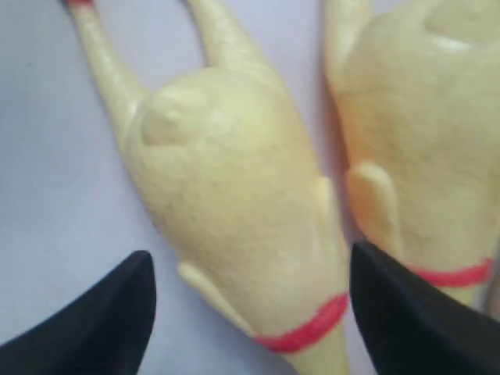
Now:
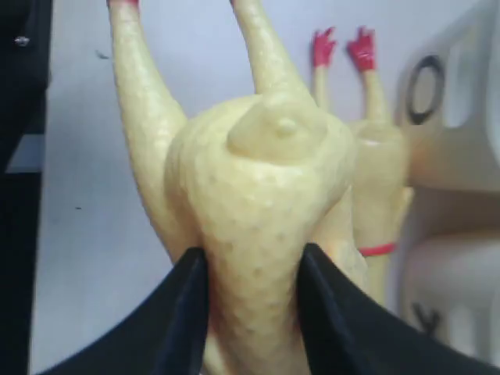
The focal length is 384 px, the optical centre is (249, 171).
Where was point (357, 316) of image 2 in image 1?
on the gripper
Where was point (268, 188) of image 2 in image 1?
moved
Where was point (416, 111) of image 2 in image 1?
out of view
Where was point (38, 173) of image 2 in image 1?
out of view
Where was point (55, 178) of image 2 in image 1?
out of view
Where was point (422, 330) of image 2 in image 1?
on the gripper
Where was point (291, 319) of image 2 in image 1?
moved
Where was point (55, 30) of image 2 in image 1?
out of view
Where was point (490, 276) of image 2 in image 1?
out of view
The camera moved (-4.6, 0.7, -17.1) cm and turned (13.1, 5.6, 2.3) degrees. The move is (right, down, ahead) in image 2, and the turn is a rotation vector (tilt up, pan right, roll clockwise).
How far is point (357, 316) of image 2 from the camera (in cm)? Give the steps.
In image 1: it moves with the camera, so can't triangulate
Depth ≈ 8.2 cm
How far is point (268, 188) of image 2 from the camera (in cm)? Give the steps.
In image 1: it moved, so can't triangulate
Depth ≈ 9.8 cm
